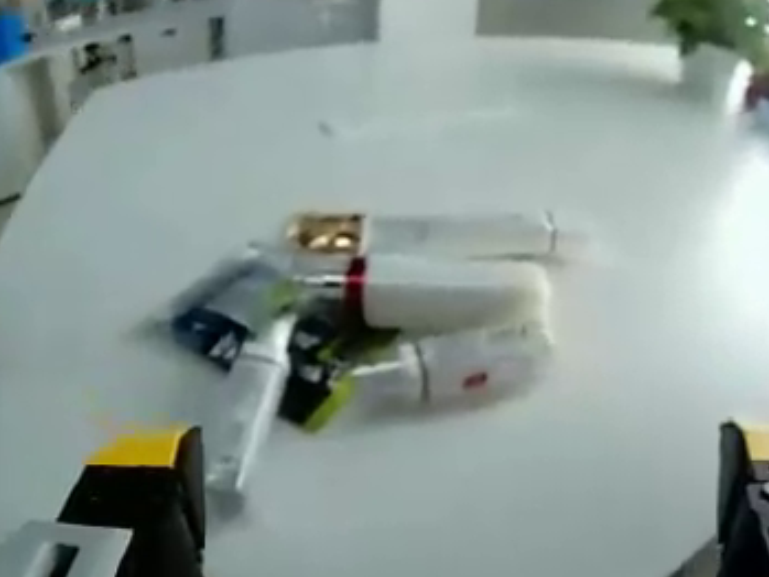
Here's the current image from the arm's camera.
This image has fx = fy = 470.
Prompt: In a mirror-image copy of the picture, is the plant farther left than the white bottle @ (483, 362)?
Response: Yes

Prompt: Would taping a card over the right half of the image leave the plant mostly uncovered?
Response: No

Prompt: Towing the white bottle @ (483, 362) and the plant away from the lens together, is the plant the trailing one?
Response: No

